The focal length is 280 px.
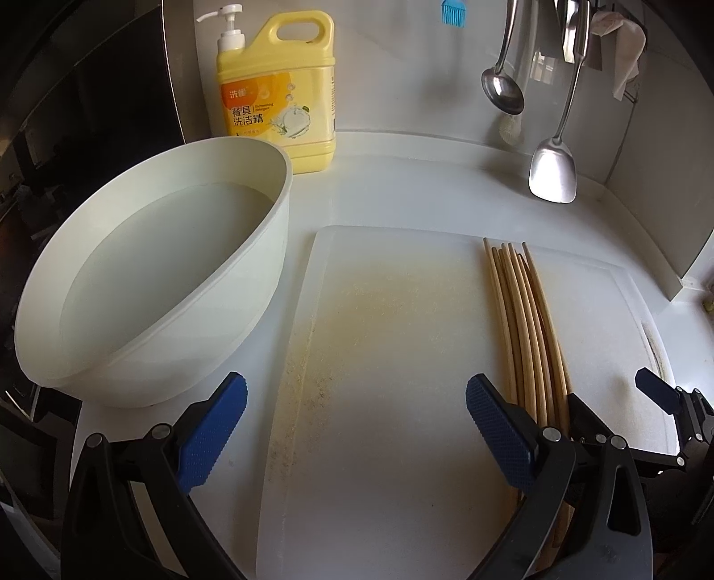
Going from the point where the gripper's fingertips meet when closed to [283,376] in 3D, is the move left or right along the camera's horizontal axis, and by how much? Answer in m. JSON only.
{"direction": "left", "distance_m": 0.043}

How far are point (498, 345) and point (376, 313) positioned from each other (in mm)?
86

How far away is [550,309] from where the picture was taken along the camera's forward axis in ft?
0.59

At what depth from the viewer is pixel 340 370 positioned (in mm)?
154

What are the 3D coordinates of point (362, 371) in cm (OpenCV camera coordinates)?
(0.3, 4.2, 15.3)

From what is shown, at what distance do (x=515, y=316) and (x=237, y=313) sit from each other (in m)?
0.18

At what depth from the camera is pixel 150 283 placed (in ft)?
0.57

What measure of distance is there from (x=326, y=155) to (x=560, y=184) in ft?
1.11

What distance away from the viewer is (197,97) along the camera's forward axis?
0.863 feet

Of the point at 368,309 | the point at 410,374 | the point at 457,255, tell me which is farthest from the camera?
the point at 457,255

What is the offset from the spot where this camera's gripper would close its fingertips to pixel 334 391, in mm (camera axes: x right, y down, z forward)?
(-12, 17, 15)

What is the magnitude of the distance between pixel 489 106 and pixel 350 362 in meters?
0.41

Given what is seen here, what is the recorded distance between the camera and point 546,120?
0.955ft

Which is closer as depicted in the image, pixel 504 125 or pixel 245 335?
pixel 245 335

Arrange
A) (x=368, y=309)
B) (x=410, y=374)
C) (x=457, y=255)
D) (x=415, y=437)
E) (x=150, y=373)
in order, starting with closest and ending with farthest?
(x=150, y=373), (x=415, y=437), (x=410, y=374), (x=368, y=309), (x=457, y=255)

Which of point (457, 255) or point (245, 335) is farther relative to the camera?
point (457, 255)

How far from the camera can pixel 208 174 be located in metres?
0.26

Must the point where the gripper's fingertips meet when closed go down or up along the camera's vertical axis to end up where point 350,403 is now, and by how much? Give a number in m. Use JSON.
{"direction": "down", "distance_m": 0.023}

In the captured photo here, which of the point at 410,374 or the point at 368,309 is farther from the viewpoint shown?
the point at 368,309

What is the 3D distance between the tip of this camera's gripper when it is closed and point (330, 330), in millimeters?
46

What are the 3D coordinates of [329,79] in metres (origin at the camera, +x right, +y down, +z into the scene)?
(-0.032, -0.246, 0.234)

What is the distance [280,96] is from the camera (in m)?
0.23

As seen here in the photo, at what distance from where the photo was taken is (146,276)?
0.18 meters

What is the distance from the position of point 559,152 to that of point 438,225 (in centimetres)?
25.0

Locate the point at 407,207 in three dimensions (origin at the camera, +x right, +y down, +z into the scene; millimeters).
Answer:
(54, -97, 277)

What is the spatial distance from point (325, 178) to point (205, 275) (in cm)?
20.5

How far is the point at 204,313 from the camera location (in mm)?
111
